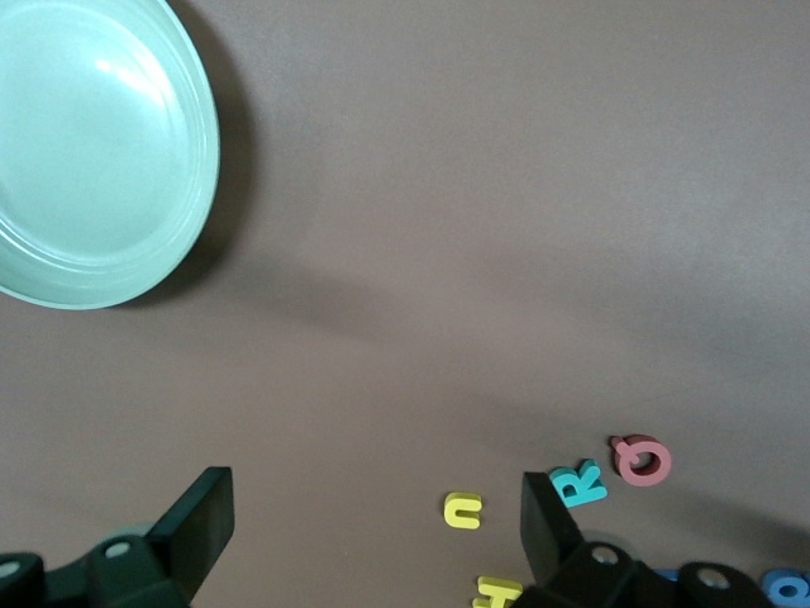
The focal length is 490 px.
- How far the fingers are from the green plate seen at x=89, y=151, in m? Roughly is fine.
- About 0.27 metres.
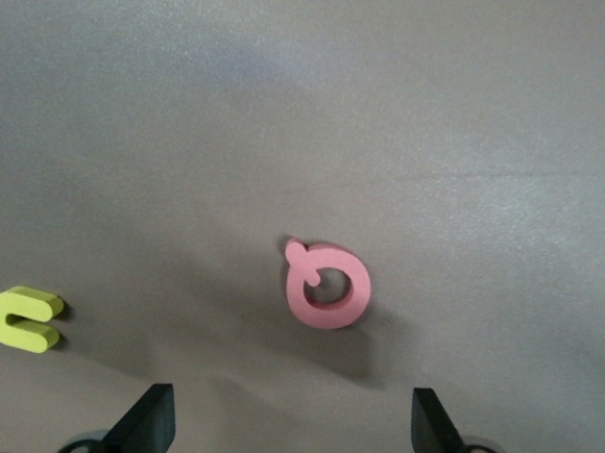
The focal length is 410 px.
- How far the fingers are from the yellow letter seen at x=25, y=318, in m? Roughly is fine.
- About 0.12 metres.
